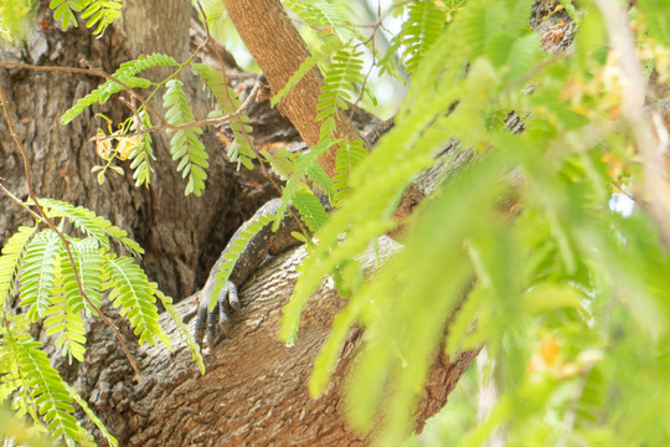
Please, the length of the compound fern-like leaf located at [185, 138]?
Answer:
Approximately 9.6 cm.
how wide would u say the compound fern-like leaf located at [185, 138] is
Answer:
Approximately 2.6 cm.
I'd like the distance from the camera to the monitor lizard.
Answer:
Approximately 88.2 cm.
